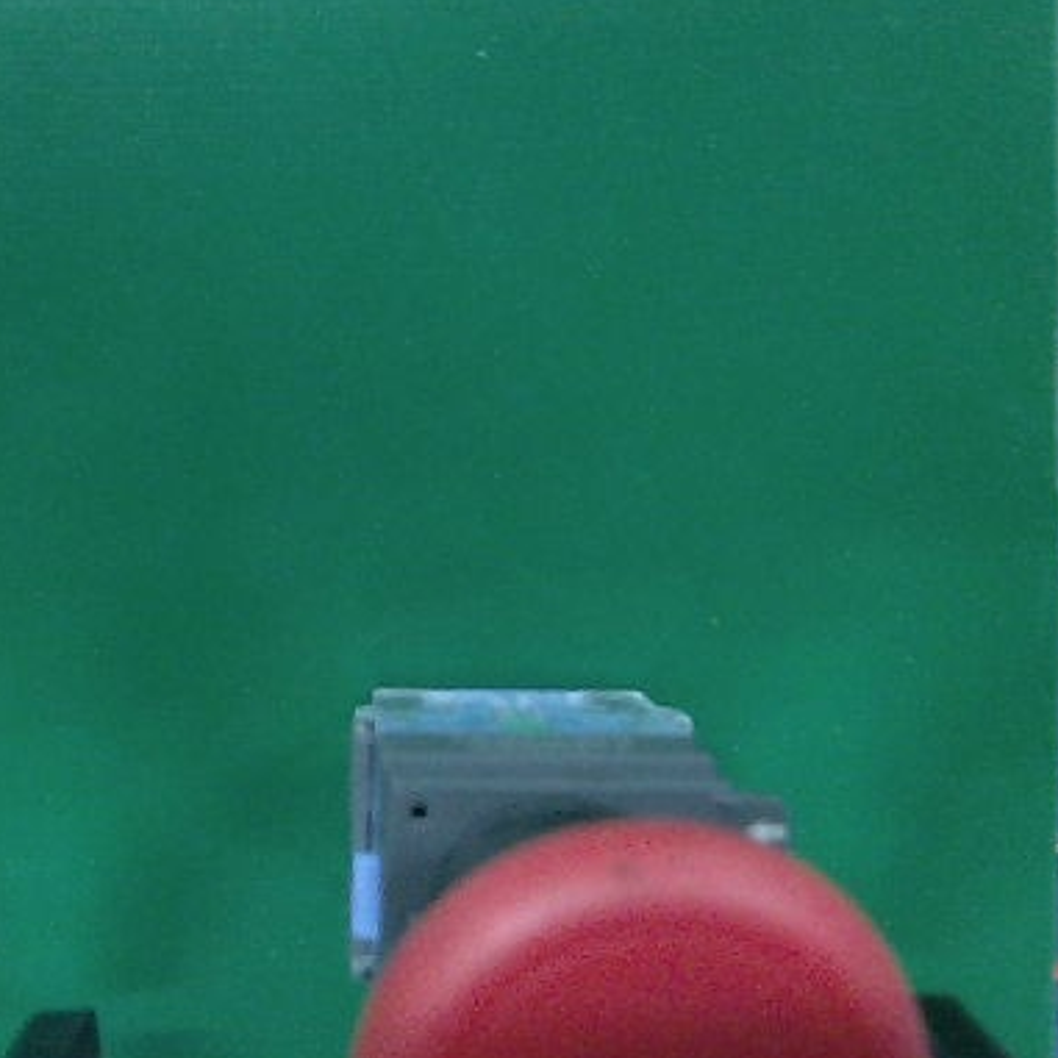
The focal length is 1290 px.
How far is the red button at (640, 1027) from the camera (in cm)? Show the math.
Real span: about 4.6 cm
Edges: (362, 1027), (923, 1027)
Span in the image = 923 - 362 = 561 px
Distance = focal length * real span / span in the image = 1290 * 4.6 / 561 = 10.6 cm
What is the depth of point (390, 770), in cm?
12.8
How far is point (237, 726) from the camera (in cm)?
15.0
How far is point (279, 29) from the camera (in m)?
0.143
